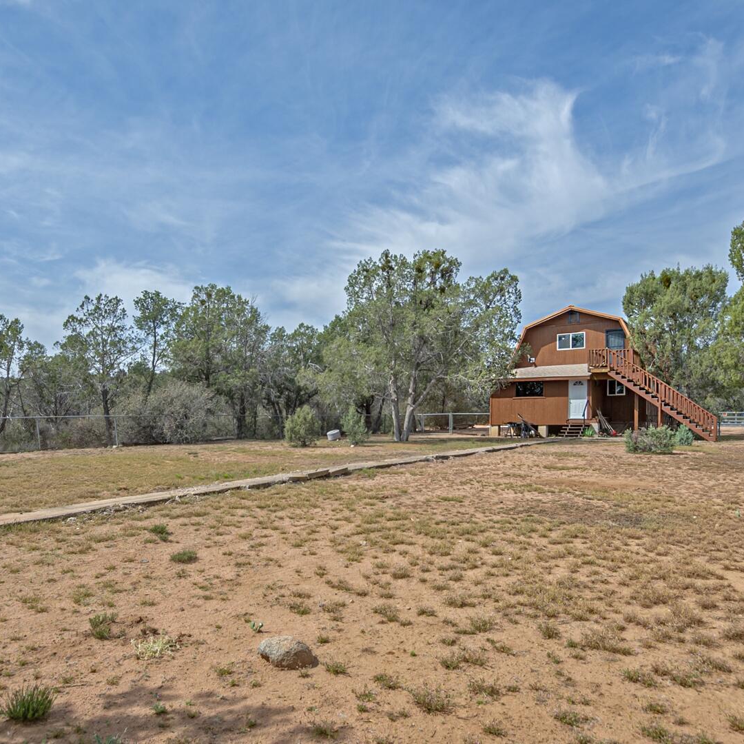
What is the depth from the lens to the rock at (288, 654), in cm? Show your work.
Edge pixels: (258, 652), (313, 652)
Real size across the line of sight ≈ 32.3 cm
Size in pixels = 313 - 258 = 55 px
Focal length ≈ 590 px
Depth = focal length · real size / size in pixels = 590 · 32.3 / 55 = 346.5 cm
